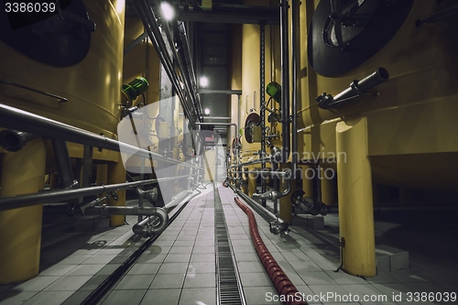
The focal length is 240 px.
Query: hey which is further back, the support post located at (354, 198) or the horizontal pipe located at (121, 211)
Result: That's the horizontal pipe.
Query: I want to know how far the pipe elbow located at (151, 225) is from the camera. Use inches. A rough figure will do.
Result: The camera is 114 in from the pipe elbow located at (151, 225).
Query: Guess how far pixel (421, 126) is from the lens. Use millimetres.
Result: I'd say 1921 mm.
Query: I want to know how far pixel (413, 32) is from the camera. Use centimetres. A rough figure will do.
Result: Approximately 196 cm.
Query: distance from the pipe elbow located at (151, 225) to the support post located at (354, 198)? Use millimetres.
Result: About 2253 mm, straight-line.
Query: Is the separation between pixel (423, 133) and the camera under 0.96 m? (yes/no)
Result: no
